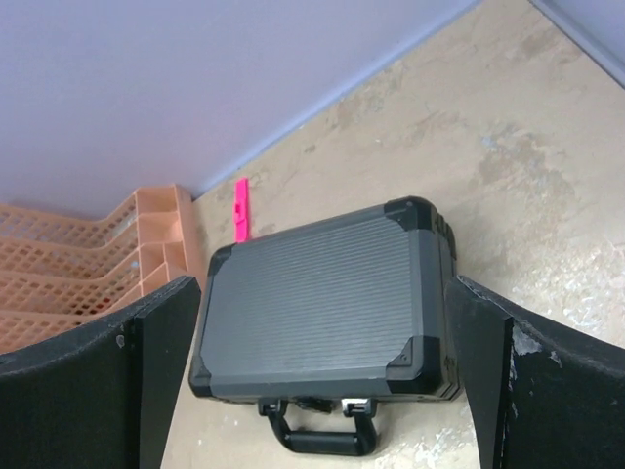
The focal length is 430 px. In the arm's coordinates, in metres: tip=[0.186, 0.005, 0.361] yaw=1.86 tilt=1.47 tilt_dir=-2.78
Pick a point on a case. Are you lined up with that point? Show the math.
Case: at (322, 322)
Going straight down, the gripper lands at: (523, 421)
Gap right in the picture ≈ -0.165 m
Gap up in the picture ≈ 0.101 m
Picture right, in the arm's axes = (cos(yaw), sin(yaw)) = (cos(1.86), sin(1.86)) = (-0.285, 0.958)
Picture up, in the arm's axes = (-sin(yaw), cos(yaw)) = (-0.958, -0.285)
Move = gap right × picture right + gap up × picture up = -0.165 × (-0.285, 0.958) + 0.101 × (-0.958, -0.285) = (-0.050, -0.187) m
Goal = tip + move = (0.186, 0.005) + (-0.050, -0.187) = (0.136, -0.182) m
Length of the move = √((-0.050)² + (-0.187)²) = 0.194 m
Lined up (within 0.02 m)? 0.194 ≥ 0.02, so no
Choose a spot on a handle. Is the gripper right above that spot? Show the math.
Handle: at (340, 444)
Going straight down, the gripper lands at: (523, 421)
Gap right in the picture ≈ -0.192 m
Gap up in the picture ≈ -0.011 m
Picture right, in the arm's axes = (cos(yaw), sin(yaw)) = (cos(1.86), sin(1.86)) = (-0.285, 0.958)
Picture up, in the arm's axes = (-sin(yaw), cos(yaw)) = (-0.958, -0.285)
Move = gap right × picture right + gap up × picture up = -0.192 × (-0.285, 0.958) + (-0.011) × (-0.958, -0.285) = (0.065, -0.181) m
Goal = tip + move = (0.186, 0.005) + (0.065, -0.181) = (0.251, -0.176) m
Length of the move = √(0.065² + (-0.181)²) = 0.192 m
Lined up (within 0.02 m)? 0.192 ≥ 0.02, so no
